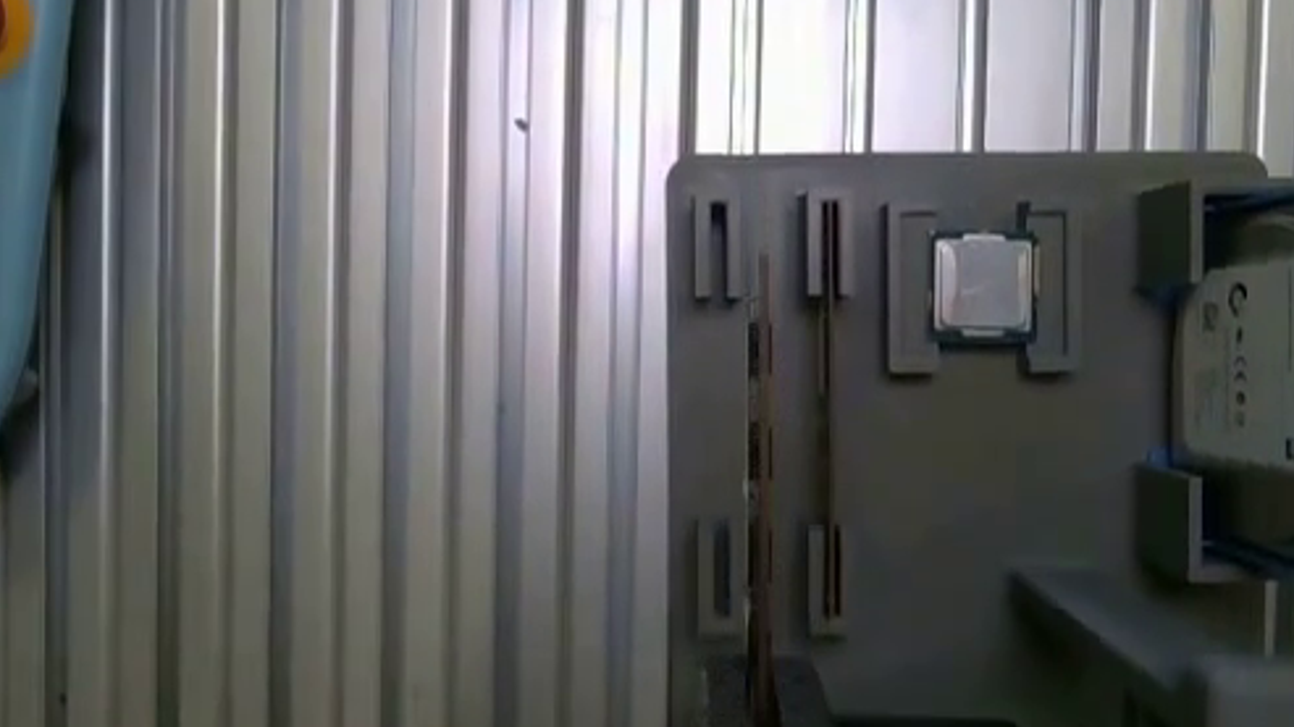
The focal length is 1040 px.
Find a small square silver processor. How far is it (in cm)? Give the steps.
Location: (985, 271)
Edges: (984, 234), (984, 339)
Size in the image = 339 − 234 = 105 px
Physical size ≈ 3.4 cm
Depth = focal length × physical size ÷ size in the image = 1040 × 3.4 ÷ 105 = 33.7 cm
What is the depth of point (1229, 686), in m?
0.220
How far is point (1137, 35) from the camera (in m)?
0.355
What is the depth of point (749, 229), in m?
0.349
